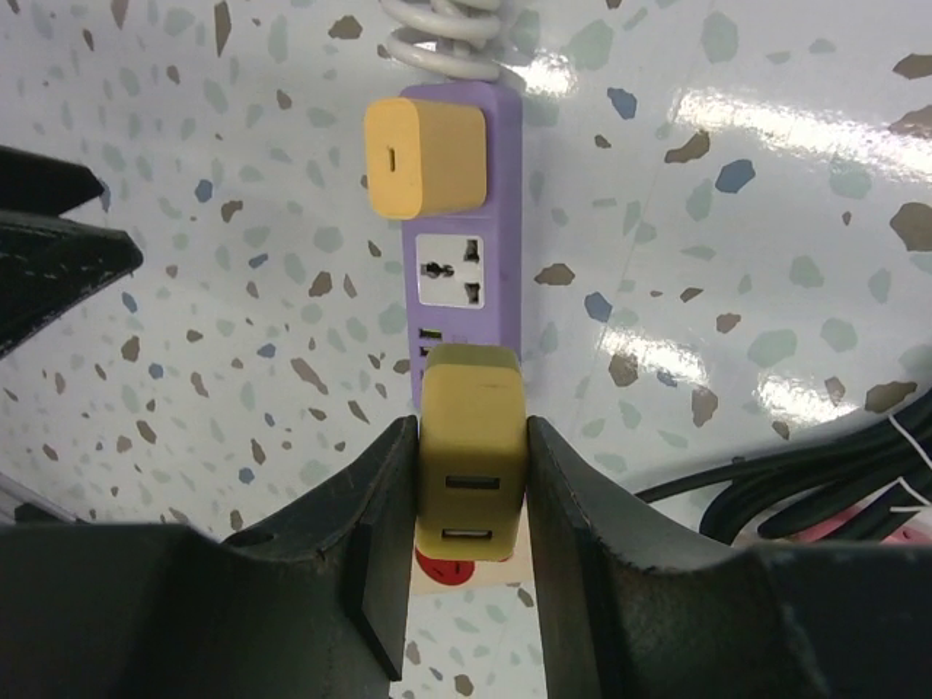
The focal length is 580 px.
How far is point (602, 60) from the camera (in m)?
0.244
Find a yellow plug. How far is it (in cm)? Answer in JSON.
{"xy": [425, 146], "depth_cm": 20.5}
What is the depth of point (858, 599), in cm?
3.1
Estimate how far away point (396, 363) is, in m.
0.331
